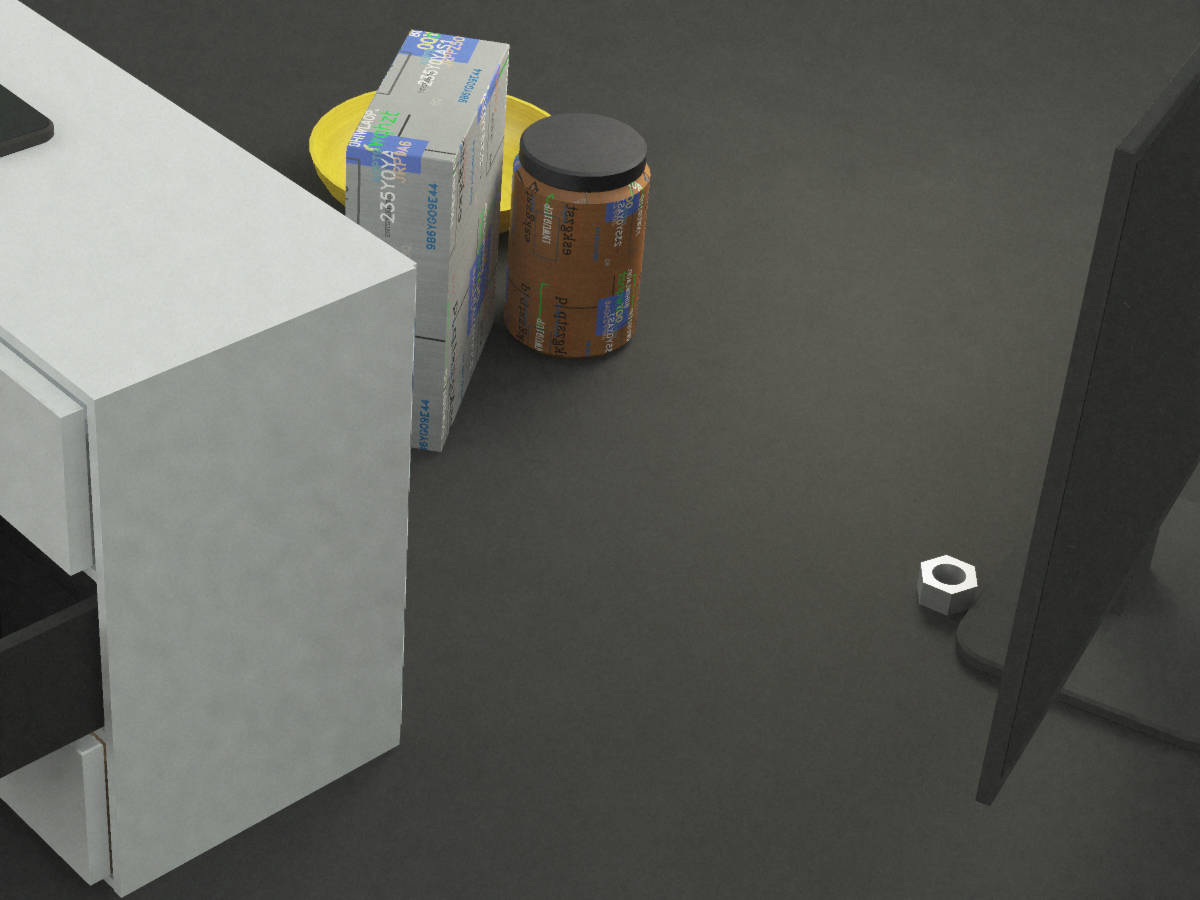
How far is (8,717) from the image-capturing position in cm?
117.5

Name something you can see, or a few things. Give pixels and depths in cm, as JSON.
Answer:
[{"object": "box", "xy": [437, 204], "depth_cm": 150.0}, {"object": "jar", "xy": [576, 235], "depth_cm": 163.7}]

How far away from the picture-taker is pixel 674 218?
6.101 feet

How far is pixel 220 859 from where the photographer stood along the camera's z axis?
1.304m

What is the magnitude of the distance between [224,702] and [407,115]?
423mm

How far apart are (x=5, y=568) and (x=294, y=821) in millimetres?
198

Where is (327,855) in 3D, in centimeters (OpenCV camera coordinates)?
(-14.0, 20.9, 131.2)

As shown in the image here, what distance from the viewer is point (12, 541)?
52.20 inches

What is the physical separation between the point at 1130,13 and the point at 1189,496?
2.319 feet

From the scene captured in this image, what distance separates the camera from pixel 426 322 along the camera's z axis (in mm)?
1549

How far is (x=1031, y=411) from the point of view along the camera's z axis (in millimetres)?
1689

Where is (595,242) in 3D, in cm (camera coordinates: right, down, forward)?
(-0.3, -13.4, 164.2)

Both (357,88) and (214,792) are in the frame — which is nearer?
(214,792)

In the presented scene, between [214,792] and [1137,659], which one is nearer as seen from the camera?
[214,792]

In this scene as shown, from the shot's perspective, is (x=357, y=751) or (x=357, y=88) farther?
(x=357, y=88)

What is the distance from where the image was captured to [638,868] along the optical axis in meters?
1.320

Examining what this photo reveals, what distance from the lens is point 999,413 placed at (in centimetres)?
168.4

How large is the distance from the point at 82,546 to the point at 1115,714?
23.79 inches
